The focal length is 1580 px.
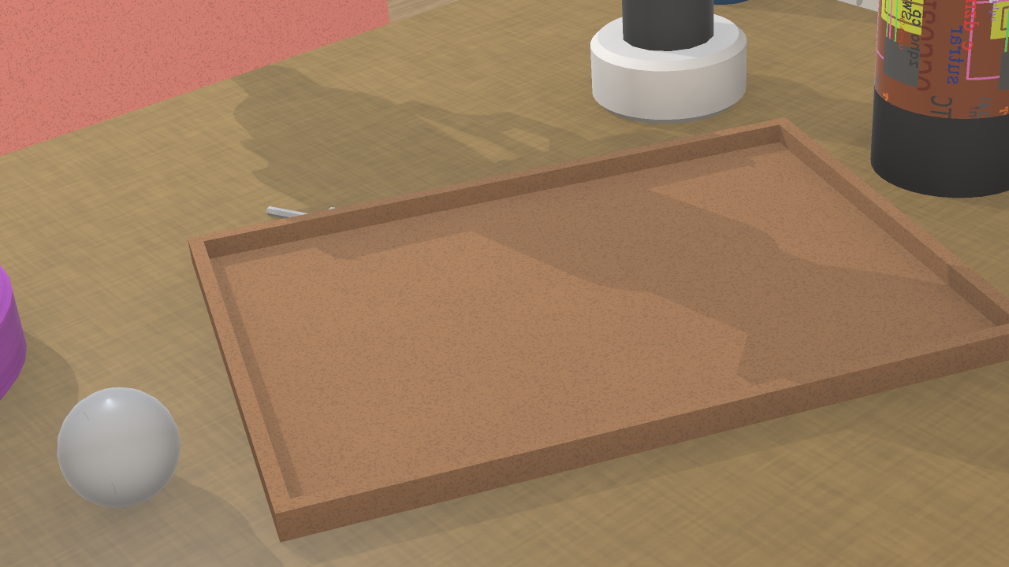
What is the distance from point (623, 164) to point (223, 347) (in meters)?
0.231

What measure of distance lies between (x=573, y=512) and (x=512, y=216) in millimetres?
221

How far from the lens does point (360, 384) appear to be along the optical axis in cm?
62.3

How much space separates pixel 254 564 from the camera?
21.12 inches

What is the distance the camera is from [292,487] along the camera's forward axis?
56.8 cm

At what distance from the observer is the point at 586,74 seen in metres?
0.889

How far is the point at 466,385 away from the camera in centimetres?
61.7

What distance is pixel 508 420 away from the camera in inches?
23.40

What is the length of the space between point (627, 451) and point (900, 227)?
190mm

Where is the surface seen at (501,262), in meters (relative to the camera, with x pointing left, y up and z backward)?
(0.001, 0.009, -0.701)

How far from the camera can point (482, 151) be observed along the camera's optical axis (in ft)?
2.657

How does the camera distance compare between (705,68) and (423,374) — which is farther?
(705,68)

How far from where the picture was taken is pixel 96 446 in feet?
1.782

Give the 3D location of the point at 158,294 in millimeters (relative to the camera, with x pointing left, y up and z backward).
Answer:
(154, -5, -703)

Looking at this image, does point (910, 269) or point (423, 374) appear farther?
point (910, 269)

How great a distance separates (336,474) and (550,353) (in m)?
0.108

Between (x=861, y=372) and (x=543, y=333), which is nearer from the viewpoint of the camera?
(x=861, y=372)

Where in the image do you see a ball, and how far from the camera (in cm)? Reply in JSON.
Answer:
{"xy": [118, 447], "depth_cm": 54.3}
